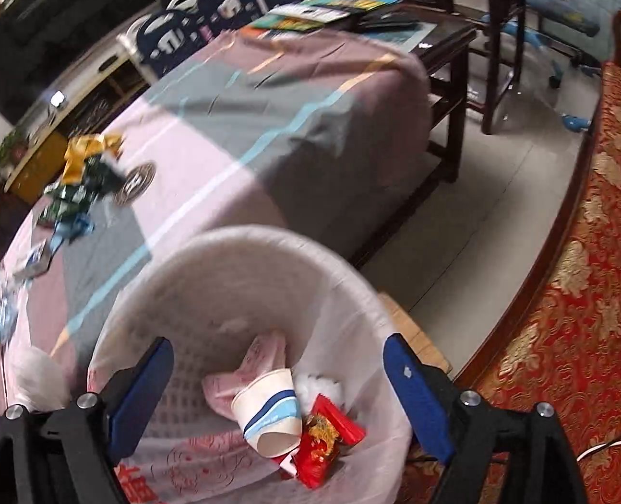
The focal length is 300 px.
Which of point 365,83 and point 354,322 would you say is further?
point 365,83

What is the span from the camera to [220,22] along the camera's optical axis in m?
1.20

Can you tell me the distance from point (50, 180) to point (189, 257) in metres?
2.54

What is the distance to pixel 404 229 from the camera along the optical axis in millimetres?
715

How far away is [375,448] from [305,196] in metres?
0.25

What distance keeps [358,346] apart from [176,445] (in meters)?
0.23

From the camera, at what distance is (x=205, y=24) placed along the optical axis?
1166 millimetres

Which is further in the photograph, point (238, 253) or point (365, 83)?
point (365, 83)

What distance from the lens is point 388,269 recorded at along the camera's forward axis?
2.222ft

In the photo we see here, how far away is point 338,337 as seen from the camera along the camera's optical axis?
9.00 inches

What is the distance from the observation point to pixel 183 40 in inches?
45.70

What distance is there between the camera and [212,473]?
233 mm

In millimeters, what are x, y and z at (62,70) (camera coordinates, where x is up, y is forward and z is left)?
(1574, 1439, 2011)

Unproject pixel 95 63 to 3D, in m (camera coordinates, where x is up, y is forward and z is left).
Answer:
(1.670, 1.633, 1.788)

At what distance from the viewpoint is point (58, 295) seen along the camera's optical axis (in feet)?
0.98

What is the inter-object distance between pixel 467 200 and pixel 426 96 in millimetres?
455

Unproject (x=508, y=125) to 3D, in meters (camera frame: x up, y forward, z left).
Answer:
(0.443, 0.799, -0.711)

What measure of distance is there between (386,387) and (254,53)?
55.6cm

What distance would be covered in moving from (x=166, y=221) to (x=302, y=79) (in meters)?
0.25

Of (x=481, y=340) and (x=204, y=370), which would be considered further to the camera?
(x=481, y=340)

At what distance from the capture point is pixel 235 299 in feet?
1.04

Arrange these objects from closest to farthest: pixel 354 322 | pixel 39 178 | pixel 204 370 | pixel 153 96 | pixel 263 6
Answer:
pixel 354 322 → pixel 204 370 → pixel 153 96 → pixel 263 6 → pixel 39 178

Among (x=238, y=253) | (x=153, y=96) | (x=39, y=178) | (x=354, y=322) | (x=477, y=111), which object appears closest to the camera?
(x=354, y=322)
